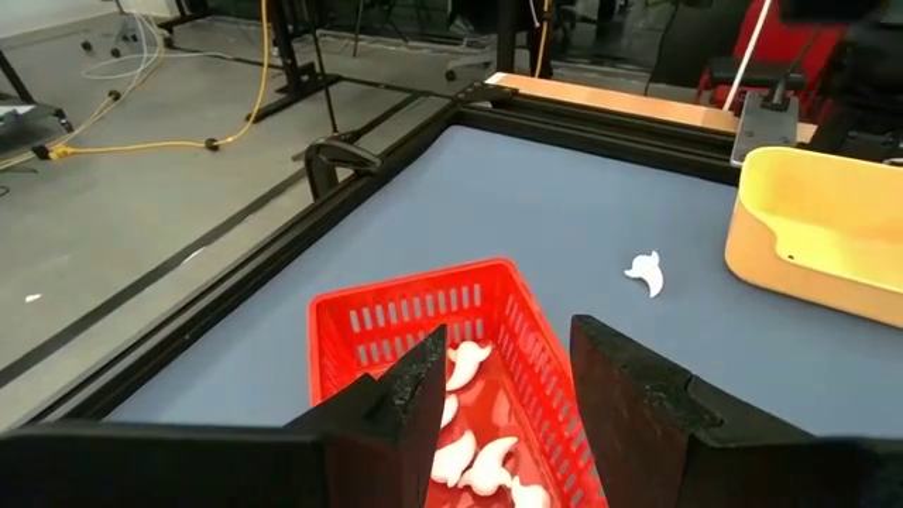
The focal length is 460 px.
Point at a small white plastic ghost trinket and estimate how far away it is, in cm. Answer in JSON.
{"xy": [644, 270], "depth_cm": 32.1}
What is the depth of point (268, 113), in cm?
250.1
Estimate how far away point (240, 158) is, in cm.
213.2
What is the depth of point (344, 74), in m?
2.924
